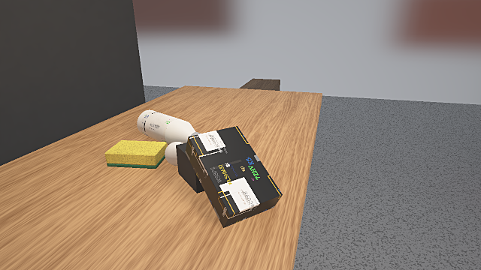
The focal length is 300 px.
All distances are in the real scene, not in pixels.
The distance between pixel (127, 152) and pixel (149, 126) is 109 mm.
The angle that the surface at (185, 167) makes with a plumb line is 0 deg.
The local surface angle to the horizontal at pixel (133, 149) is 1 deg.
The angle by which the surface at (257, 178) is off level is 30 deg.
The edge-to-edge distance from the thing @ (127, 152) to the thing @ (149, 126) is 13 mm.
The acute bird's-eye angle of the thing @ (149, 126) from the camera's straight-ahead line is 48 deg.
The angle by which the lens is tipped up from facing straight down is 69 deg.
